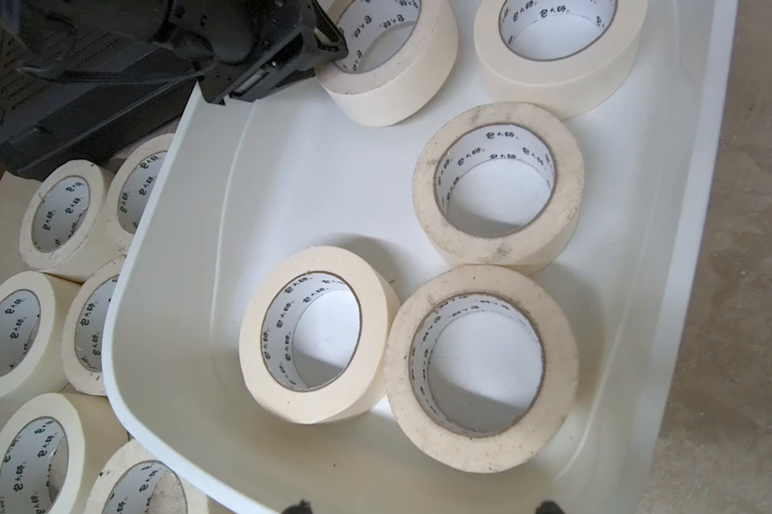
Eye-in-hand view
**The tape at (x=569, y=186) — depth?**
roughly 0.244 m

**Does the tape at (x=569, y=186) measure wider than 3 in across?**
yes

